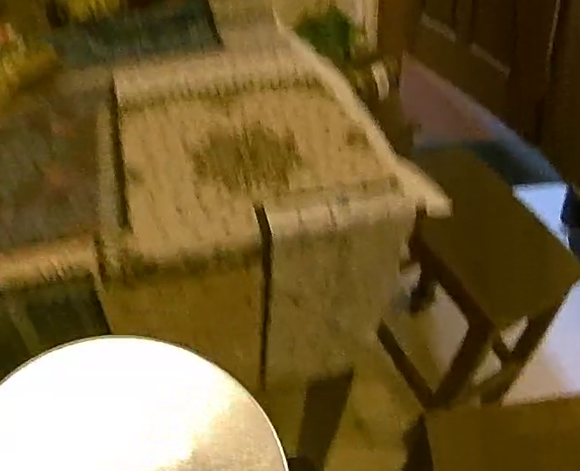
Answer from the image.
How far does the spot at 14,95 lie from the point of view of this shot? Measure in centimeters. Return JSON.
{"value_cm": 53.0}
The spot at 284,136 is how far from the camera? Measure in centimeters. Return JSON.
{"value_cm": 47.3}
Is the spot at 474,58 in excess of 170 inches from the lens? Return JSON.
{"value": false}
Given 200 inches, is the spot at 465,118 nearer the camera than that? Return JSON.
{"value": true}
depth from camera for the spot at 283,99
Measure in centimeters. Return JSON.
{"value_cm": 52.4}
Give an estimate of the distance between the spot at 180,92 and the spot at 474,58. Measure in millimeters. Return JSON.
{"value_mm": 1675}
